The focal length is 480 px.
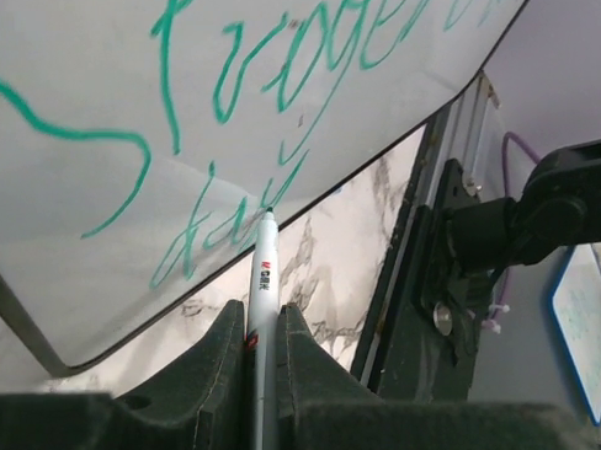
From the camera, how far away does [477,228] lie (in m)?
0.430

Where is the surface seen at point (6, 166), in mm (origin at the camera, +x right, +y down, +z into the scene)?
(-51, -10, 82)

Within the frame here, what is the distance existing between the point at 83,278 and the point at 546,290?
69.3 centimetres

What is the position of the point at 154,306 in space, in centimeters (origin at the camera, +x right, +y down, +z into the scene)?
(-5.6, 3.1, 18.1)

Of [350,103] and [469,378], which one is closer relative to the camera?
[350,103]

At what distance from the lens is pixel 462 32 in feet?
0.744

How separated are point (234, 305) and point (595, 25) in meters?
0.621

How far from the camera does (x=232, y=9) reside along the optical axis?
0.100 m

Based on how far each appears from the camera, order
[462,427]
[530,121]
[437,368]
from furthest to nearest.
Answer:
[530,121] → [437,368] → [462,427]

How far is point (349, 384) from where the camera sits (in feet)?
0.282

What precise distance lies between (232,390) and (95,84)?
2.34 inches

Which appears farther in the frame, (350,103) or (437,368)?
(437,368)

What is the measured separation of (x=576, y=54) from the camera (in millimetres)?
606

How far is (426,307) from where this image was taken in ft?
1.307

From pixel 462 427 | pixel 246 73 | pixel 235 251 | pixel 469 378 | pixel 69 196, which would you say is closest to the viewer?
pixel 462 427

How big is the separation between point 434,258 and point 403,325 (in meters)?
0.078

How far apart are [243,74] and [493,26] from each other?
0.196 m

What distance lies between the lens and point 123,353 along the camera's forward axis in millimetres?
201

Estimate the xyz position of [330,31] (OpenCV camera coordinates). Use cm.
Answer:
(0.8, -5.3, 13.5)

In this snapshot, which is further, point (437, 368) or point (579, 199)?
point (437, 368)

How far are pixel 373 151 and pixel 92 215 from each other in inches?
6.98

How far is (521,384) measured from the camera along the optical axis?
533 mm

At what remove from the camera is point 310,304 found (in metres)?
0.301
